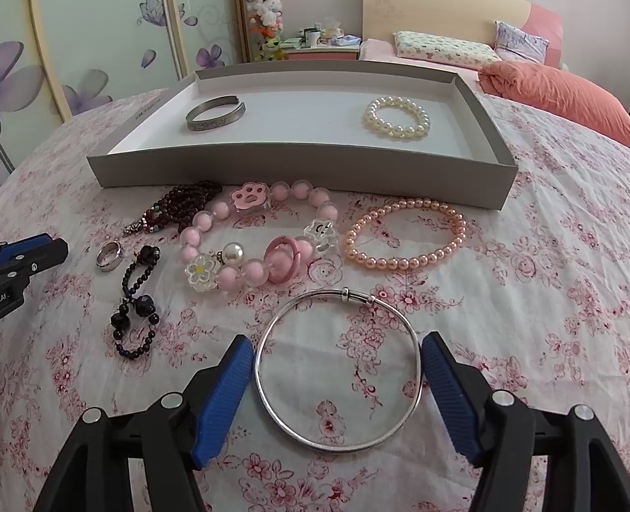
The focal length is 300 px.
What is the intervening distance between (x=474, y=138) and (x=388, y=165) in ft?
0.381

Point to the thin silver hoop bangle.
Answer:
(339, 371)

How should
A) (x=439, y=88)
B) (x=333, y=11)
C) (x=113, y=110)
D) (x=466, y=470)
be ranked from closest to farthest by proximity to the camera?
(x=466, y=470)
(x=439, y=88)
(x=113, y=110)
(x=333, y=11)

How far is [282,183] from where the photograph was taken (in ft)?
0.587

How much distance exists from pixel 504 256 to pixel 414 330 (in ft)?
0.241

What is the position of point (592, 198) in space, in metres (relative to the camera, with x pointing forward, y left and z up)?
(0.174, -0.237, 0.052)

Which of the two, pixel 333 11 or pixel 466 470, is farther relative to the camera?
pixel 333 11

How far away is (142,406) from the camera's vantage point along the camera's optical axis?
107mm

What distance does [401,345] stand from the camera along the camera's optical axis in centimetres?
12.0

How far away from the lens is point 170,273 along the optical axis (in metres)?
0.153

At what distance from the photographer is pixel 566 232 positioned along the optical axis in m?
0.153

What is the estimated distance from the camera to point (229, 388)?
0.300ft

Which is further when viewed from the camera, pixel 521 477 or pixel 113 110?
pixel 113 110

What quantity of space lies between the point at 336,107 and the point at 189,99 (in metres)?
0.196

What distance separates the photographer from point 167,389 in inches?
4.43

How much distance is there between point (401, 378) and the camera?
111 mm

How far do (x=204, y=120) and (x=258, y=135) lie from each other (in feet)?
0.208

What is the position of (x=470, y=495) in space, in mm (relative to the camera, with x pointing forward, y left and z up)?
(75, -56, -90)
